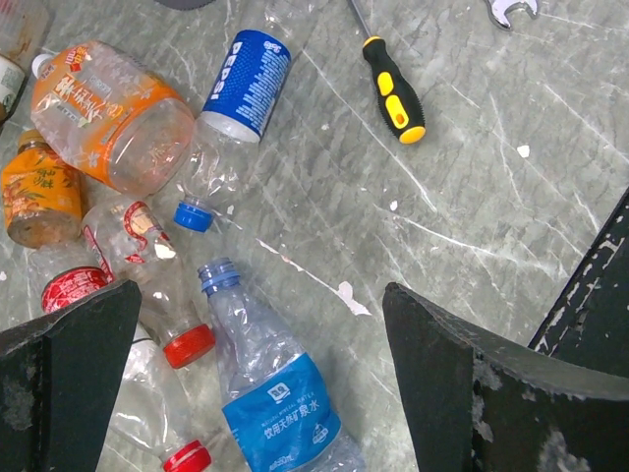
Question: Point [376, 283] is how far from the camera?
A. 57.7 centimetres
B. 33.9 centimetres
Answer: B

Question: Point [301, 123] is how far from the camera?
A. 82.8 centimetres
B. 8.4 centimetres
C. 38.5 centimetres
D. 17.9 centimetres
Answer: C

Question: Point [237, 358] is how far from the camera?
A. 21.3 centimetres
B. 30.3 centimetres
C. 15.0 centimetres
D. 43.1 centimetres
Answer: B

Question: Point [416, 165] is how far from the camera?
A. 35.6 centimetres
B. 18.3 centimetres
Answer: A

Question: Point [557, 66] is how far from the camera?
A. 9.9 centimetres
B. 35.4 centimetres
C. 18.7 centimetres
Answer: B

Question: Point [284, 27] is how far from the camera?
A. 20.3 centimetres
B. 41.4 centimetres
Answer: B

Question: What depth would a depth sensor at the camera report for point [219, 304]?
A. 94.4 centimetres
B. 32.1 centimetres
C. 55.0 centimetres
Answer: B

